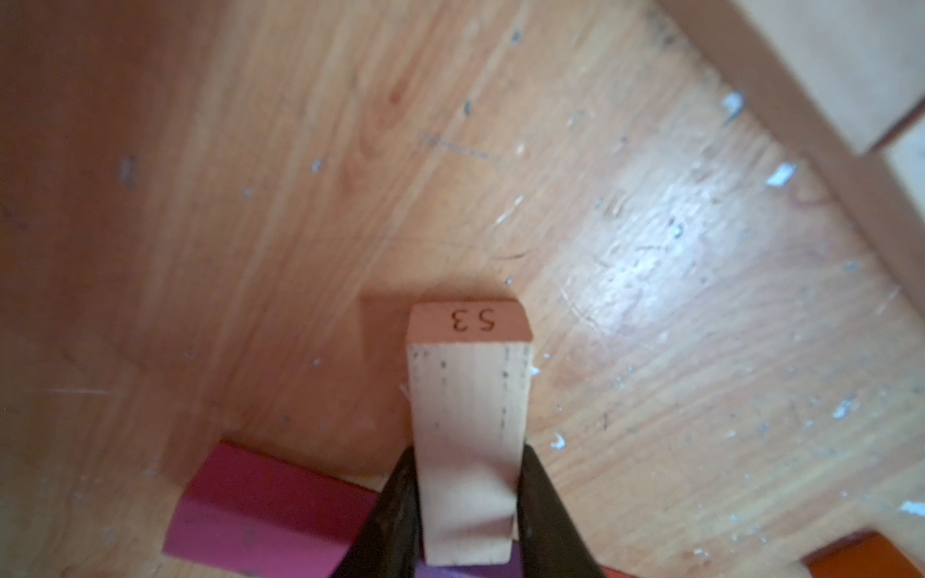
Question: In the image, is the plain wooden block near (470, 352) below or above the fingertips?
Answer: In the image, the plain wooden block near (470, 352) is above the fingertips.

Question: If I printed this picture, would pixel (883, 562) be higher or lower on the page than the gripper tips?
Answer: Pixel (883, 562) is lower in the picture.

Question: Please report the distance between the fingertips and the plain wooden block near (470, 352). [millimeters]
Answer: 48mm from the fingertips.

